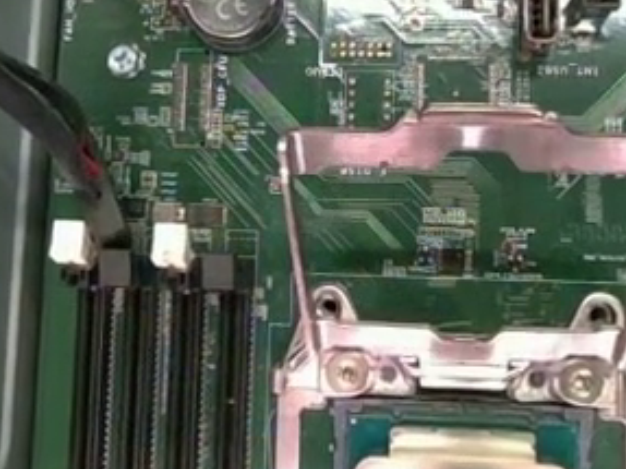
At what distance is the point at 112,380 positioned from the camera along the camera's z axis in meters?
0.19

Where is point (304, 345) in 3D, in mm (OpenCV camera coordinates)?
(-2, 22, 180)

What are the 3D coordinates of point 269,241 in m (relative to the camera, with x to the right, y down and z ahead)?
(-0.009, 0.001, 0.185)

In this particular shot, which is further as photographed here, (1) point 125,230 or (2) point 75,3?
(2) point 75,3

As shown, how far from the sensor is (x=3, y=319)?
0.18 m

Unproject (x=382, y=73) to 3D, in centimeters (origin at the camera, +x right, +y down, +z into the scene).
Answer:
(1.5, -3.5, 18.2)

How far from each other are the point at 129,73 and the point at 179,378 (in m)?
0.07

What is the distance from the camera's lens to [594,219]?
0.18 m

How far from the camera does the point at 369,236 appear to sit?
0.18 metres

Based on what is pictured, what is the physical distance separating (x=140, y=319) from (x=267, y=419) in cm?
3.3

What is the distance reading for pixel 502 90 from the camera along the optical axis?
17.9cm

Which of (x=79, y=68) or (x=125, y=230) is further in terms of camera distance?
(x=79, y=68)

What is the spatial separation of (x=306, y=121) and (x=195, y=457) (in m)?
0.07

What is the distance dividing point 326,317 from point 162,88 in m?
0.06

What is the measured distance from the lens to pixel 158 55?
18.9cm

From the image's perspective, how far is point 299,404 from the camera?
18.1 centimetres

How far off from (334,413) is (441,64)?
7.6 cm

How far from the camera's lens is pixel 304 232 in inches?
7.22

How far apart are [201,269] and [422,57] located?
0.06m

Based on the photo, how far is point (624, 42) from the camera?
0.18 meters
